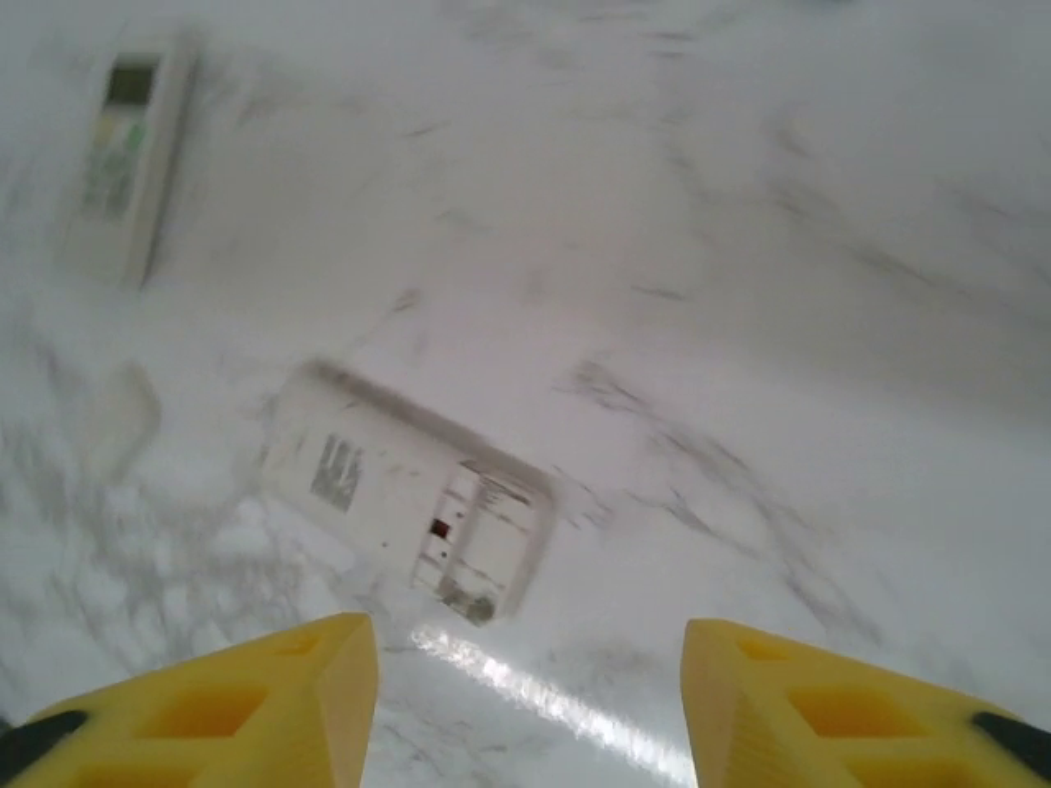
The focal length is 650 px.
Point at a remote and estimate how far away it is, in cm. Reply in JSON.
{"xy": [122, 184], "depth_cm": 32.5}
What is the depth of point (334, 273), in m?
0.283
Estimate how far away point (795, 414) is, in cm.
20.2
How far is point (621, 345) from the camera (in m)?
0.227
